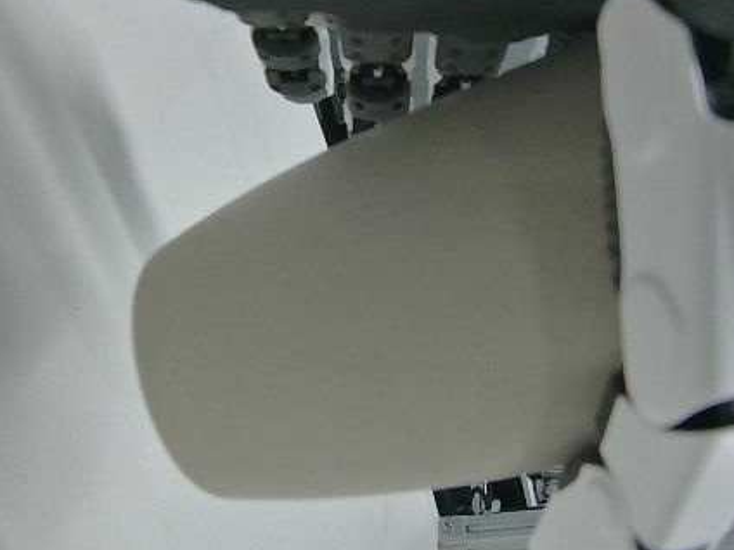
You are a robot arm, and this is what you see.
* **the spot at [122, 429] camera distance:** 25.8 cm
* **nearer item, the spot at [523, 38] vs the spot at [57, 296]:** The spot at [523, 38]
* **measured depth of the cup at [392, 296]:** 11.1 cm
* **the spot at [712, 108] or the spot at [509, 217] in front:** The spot at [712, 108]
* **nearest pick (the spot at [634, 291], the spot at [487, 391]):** The spot at [634, 291]
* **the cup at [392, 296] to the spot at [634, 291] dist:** 3.6 cm
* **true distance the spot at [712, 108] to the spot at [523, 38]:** 3.1 cm
